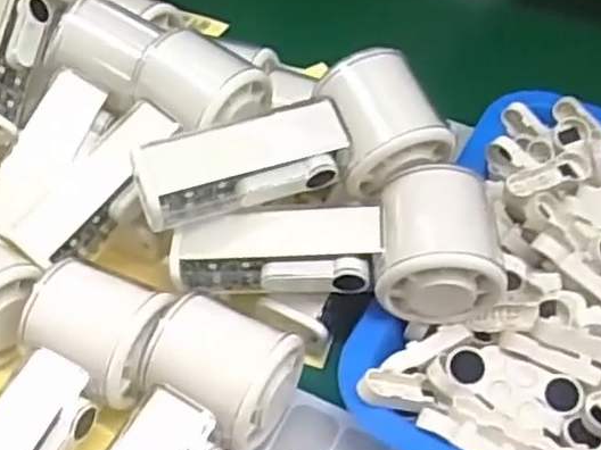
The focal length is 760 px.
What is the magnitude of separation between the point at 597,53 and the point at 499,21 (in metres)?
0.170

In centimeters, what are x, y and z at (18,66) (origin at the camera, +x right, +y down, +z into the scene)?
(-16.2, -9.2, 42.9)

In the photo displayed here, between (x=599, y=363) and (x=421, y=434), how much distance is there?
0.093 metres

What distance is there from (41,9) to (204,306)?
8.86 inches

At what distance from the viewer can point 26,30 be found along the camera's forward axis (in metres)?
0.433

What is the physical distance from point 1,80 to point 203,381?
0.722 ft

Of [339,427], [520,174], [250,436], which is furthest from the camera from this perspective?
[520,174]

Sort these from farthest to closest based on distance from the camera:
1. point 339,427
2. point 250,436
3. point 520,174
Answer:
point 520,174 → point 339,427 → point 250,436

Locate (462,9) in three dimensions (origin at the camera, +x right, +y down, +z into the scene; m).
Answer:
(0.282, -0.376, 1.328)

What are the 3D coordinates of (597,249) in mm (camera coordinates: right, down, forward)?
(147, 12, 382)

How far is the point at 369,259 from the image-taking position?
35.1 centimetres

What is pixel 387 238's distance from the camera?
0.347 meters

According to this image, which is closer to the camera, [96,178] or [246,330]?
[246,330]

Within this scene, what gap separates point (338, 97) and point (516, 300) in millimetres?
133

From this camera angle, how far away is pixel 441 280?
0.332 m

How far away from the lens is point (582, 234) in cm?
38.8

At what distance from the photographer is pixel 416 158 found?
364 mm

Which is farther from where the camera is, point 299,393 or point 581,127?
point 581,127

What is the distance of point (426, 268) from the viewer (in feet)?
1.095

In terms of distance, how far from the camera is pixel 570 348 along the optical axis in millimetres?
359

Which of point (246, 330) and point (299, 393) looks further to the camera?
point (299, 393)

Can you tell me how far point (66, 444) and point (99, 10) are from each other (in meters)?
0.241

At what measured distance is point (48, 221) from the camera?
38.8 centimetres
